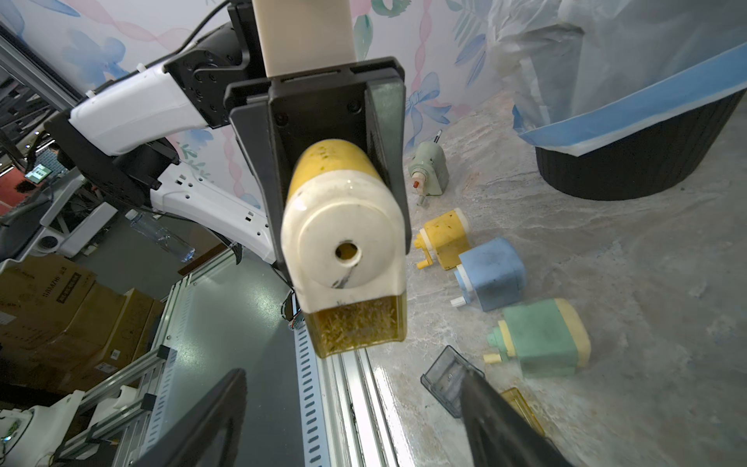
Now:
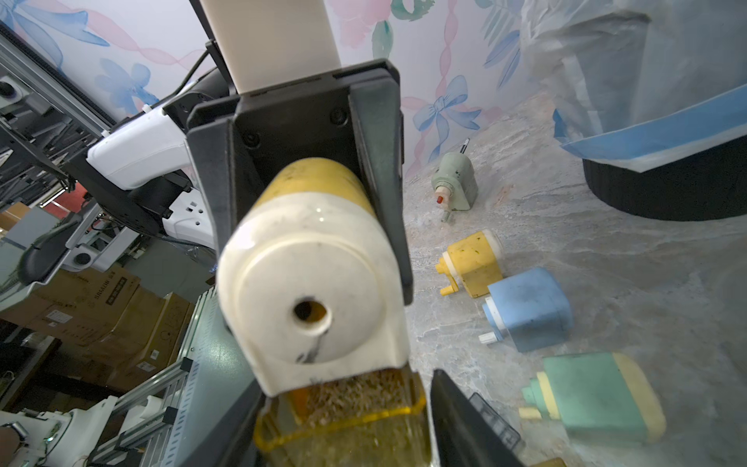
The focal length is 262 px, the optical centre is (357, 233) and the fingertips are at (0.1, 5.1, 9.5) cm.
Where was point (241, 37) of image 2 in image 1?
[278, 27]
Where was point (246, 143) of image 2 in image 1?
[277, 122]
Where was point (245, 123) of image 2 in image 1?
[278, 106]
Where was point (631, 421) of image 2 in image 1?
[567, 347]
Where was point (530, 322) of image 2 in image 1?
[493, 281]
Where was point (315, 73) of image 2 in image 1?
[334, 64]
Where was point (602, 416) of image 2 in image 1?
[547, 347]
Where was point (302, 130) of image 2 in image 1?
[323, 115]
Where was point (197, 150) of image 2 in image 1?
[241, 126]
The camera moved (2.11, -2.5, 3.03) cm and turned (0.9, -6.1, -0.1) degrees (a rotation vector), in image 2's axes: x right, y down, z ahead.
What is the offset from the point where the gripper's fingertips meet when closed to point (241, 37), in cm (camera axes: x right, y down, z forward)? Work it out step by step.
In image 1: (278, 27)
Lens distortion: small
Corrected for the turn = (278, 27) rotated by (-0.9, 6.1, 0.1) degrees = (309, 39)
Disparity in x = 309 − 241 = 68 px
Pixels from centre = 309 − 357 = -48 px
Depth = (focal length × move right − pixels from centre × move ahead) / disparity = (262 × 2.11 − (-48) × 3.03) / 68 = (552.82 − (-145.44)) / 68 = 698.26 / 68 = 10.3 cm
Right of the camera ≈ -4.5 cm
Down from the camera ≈ -7.2 cm
From the fingertips = (right, down, depth) − fingertips = (-4.5, -7.2, 10.3) − (0.1, 5.1, 9.5) = (-4.6, -12.3, 0.8) cm
Between the fingers? no
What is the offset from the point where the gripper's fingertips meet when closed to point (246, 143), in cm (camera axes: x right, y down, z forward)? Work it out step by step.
In image 1: (277, 122)
Lens distortion: small
Corrected for the turn = (277, 122) rotated by (-0.9, 6.1, 0.1) degrees = (307, 130)
Disparity in x = 307 − 246 = 61 px
Pixels from centre = 307 − 357 = -50 px
Depth = (focal length × move right − pixels from centre × move ahead) / disparity = (262 × 2.11 − (-50) × 3.03) / 61 = (552.82 − (-151.5)) / 61 = 704.32 / 61 = 11.5 cm
Right of the camera ≈ -4.9 cm
Down from the camera ≈ -3.7 cm
From the fingertips = (right, down, depth) − fingertips = (-4.9, -3.7, 11.5) − (0.1, 5.1, 9.5) = (-5.0, -8.8, 2.0) cm
Between the fingers? no
